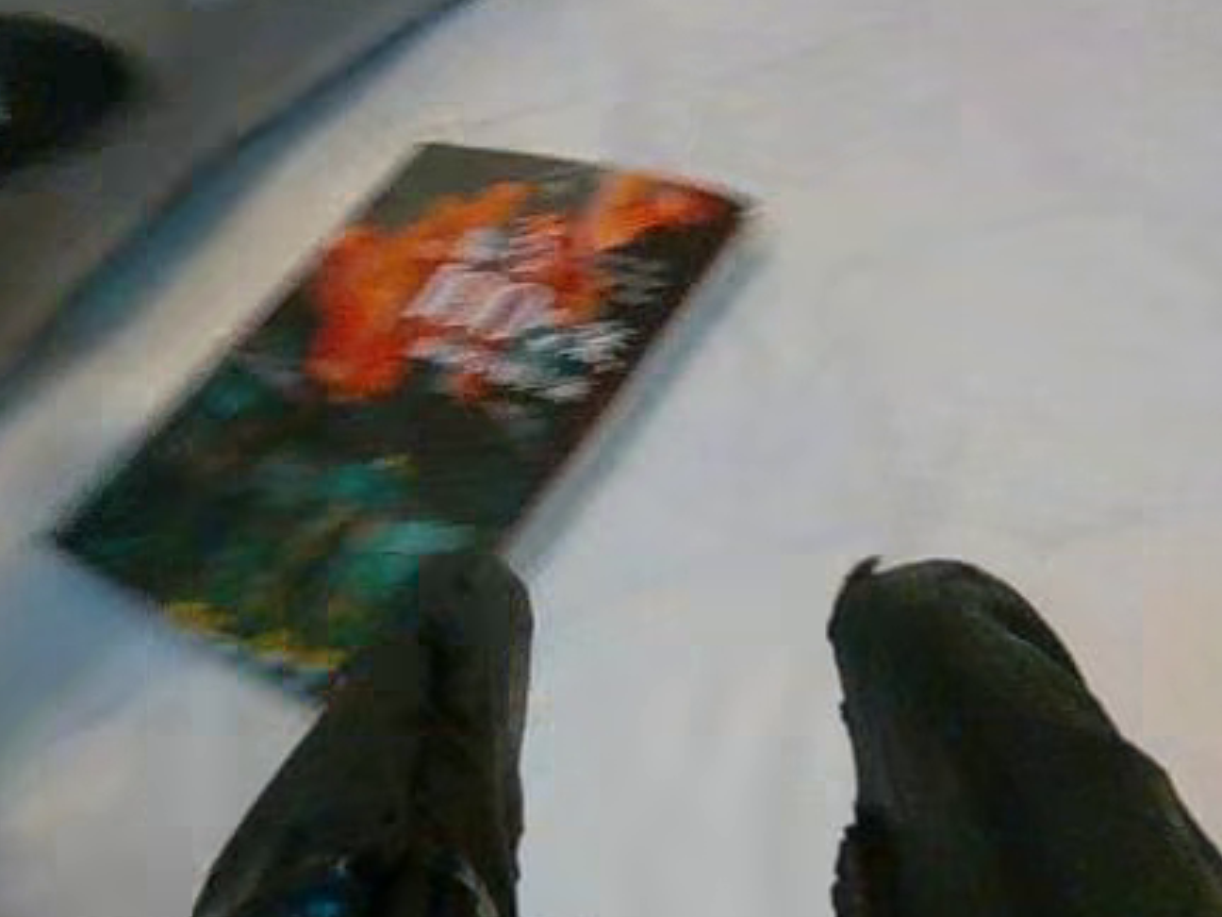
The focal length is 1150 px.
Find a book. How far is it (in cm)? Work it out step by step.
Location: (434, 369)
Edge pixels: (193, 630), (624, 170)
Size in pixels = sqrt((624 - 193)^2 + (630 - 170)^2) = 630 px
True size: about 19.8 cm
Depth = focal length * true size / size in pixels = 1150 * 19.8 / 630 = 36.1 cm
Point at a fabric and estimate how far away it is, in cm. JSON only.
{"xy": [1113, 128], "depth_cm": 37.1}
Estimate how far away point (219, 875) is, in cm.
6.9
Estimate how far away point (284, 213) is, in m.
0.44
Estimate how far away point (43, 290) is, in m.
0.41
